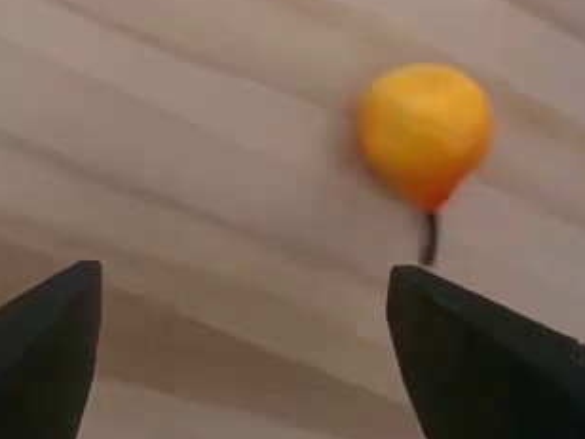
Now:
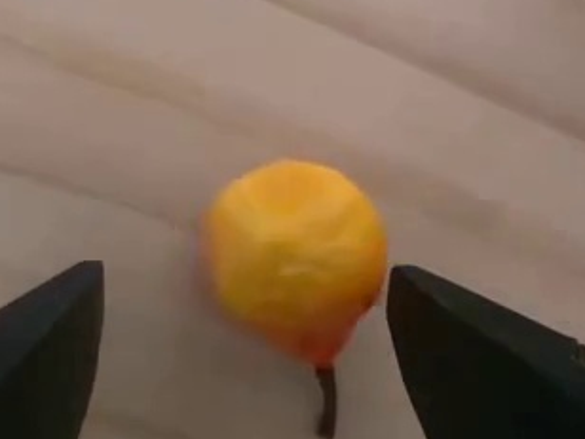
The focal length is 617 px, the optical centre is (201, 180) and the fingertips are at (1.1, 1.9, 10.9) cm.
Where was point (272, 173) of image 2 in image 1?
[414, 71]
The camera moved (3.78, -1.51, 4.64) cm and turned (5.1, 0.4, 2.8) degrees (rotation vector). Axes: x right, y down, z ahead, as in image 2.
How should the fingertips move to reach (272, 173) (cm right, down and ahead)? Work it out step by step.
Same point in image 1: (414, 71)
Lens distortion: small
With the camera's turn undone = (414, 71) rotated by (-5.1, -0.4, -2.8) degrees = (402, 117)
Parallax in x = 402 − 272 = 130 px
Pixels from centre = 402 − 201 = 201 px
Depth = (focal length × move right − pixels from centre × move ahead) / parallax = (617 × 3.78 − 201 × 4.64) / 130 = (2332.26 − 932.64) / 130 = 1399.62 / 130 = 10.8 cm
Right of the camera = (x − centre x) × depth / focal length = (272 − 201) × 10.8 / 617 = 1.2 cm
Down from the camera = (y − centre y) × depth / focal length = (173 − 180) × 10.8 / 617 = -0.1 cm
From the fingertips = (right, down, depth) − fingertips = (1.2, -0.1, 10.8) − (1.1, 1.9, 10.9) = (0.1, -2.0, -0.1) cm
Would the fingertips close on that exact spot? no
